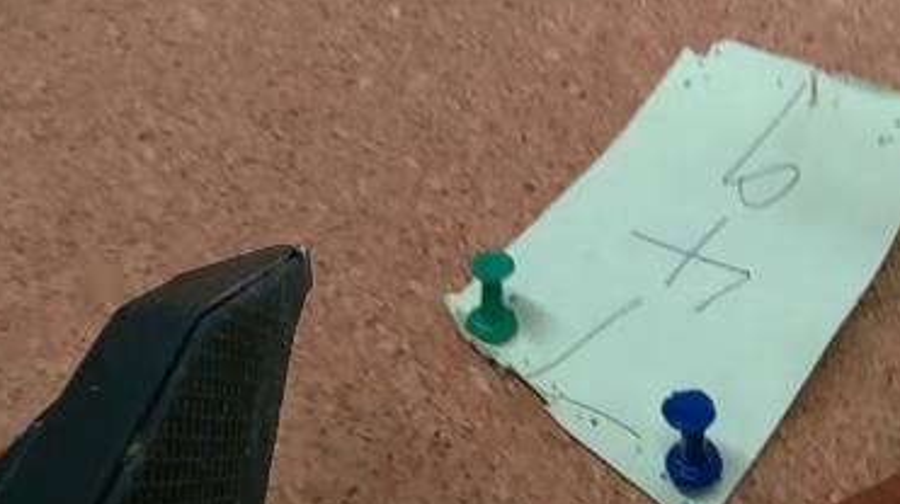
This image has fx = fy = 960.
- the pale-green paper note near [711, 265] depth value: 15.1 centimetres
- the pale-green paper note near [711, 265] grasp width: 5.0 centimetres
